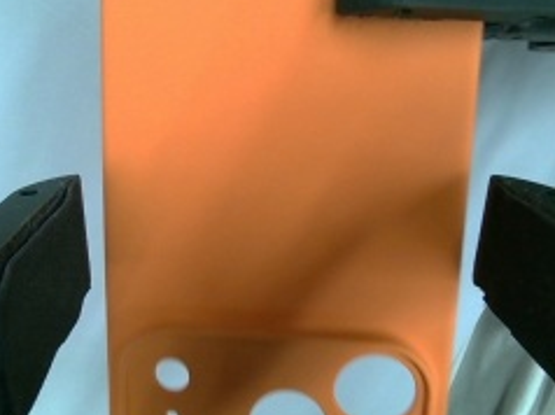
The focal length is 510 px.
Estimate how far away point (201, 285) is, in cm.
8.4
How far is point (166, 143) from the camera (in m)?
0.079
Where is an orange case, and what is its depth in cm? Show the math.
Pixel: (290, 110)
Edge pixels: (106, 205), (462, 205)
Apparent size = 462 - 106 = 356 px
Physical size ≈ 5.8 cm
Depth = focal length · physical size / apparent size = 510 · 5.8 / 356 = 8.3 cm
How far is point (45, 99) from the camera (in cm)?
16.5
